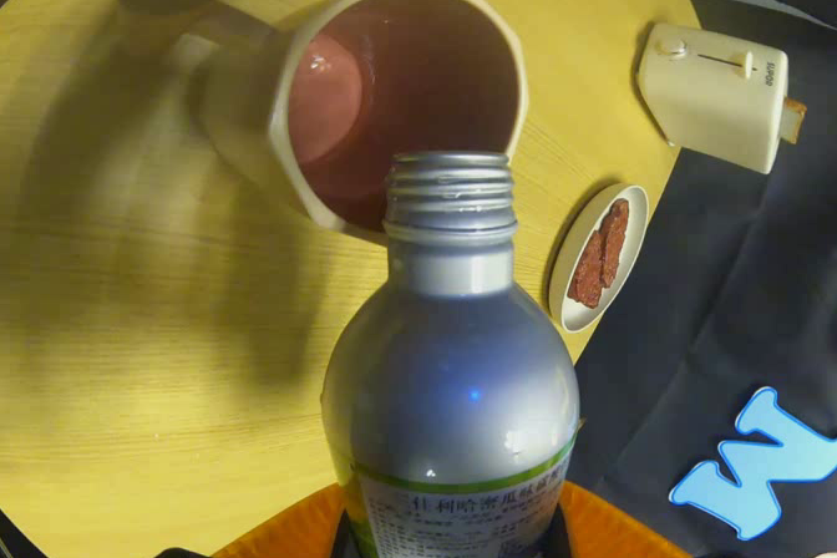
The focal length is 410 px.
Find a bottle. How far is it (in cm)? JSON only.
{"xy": [451, 379], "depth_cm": 7.6}
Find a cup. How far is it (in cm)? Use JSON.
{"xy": [397, 99], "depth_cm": 14.9}
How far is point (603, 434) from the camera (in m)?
0.720
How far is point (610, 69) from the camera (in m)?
0.305
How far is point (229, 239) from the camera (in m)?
0.180
